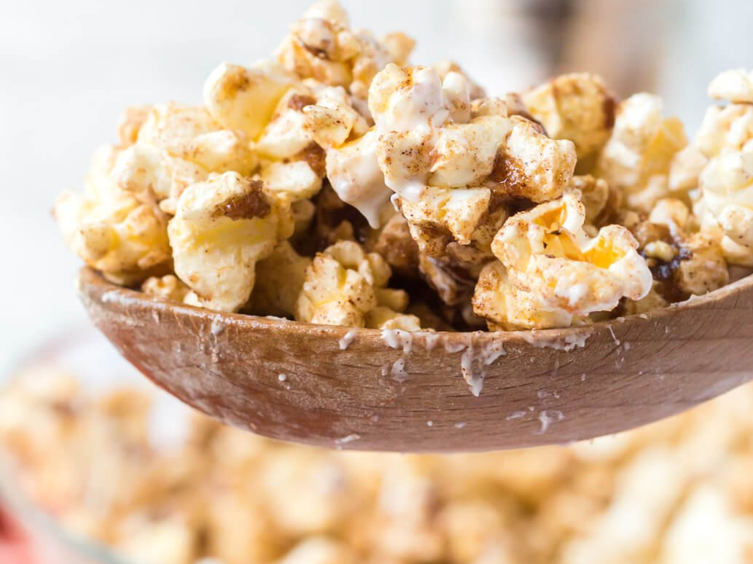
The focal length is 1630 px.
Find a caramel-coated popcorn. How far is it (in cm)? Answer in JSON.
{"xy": [560, 267], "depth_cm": 19.2}
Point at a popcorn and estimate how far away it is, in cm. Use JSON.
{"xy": [458, 152], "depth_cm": 19.6}
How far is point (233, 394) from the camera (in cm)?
21.3
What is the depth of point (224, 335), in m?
0.206
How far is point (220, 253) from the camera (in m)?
0.207
